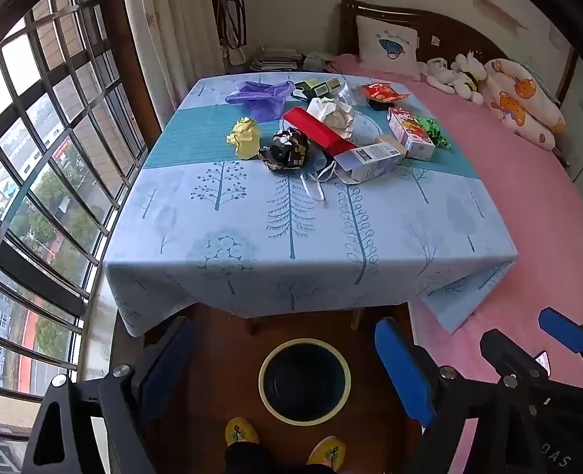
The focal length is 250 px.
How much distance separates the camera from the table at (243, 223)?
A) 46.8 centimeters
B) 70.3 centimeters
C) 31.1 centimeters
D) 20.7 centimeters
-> C
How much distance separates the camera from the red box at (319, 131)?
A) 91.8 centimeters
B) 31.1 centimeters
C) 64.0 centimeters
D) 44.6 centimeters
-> B
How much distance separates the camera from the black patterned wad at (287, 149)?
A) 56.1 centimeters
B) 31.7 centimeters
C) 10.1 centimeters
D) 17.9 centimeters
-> B
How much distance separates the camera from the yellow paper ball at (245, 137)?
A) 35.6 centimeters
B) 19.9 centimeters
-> A
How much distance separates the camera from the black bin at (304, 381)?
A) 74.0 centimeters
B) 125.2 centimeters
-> A
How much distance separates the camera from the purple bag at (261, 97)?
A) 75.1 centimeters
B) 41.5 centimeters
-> B
